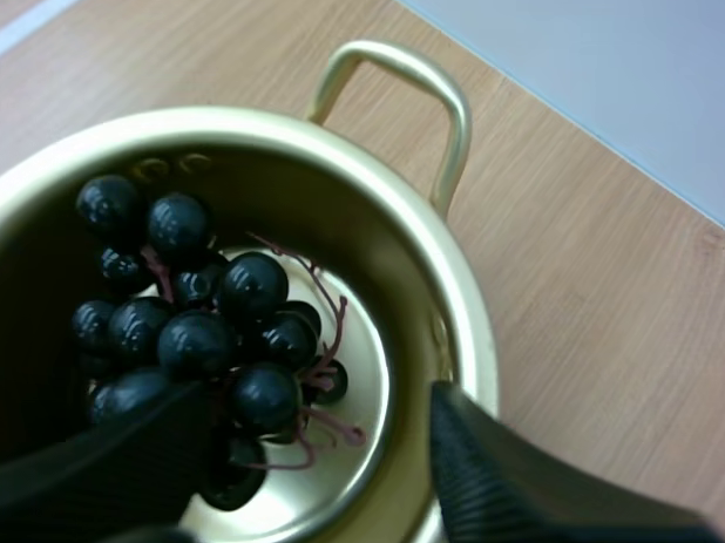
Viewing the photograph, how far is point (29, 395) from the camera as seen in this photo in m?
0.149

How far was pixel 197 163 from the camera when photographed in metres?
0.144

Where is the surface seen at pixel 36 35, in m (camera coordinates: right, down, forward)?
(-0.167, -0.121, 0.235)

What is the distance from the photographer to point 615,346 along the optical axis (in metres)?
0.198

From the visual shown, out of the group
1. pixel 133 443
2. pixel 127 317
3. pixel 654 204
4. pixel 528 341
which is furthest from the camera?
pixel 654 204

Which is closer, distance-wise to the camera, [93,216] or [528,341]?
[93,216]

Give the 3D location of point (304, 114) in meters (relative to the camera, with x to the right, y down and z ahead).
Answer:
(-0.029, -0.078, 0.228)

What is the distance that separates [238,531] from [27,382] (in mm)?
91

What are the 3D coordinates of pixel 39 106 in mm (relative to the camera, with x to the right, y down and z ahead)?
(-158, -81, 223)

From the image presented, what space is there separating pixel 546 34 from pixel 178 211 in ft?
0.739

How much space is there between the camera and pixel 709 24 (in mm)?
255

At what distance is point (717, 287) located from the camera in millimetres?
208

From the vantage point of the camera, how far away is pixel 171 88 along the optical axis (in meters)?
0.229

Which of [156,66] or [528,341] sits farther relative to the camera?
[156,66]

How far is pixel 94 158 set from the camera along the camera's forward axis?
13.6 centimetres

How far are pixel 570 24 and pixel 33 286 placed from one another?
0.931ft

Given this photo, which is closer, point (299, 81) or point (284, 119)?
point (284, 119)

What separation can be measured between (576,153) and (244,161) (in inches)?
6.65

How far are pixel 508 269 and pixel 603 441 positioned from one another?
0.271 ft

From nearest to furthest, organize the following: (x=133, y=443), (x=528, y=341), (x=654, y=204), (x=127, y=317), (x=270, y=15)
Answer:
(x=133, y=443), (x=127, y=317), (x=528, y=341), (x=654, y=204), (x=270, y=15)

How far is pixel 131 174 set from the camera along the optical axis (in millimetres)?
141

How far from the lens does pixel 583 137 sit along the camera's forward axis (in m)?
0.229

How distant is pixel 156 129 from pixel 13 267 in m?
0.060
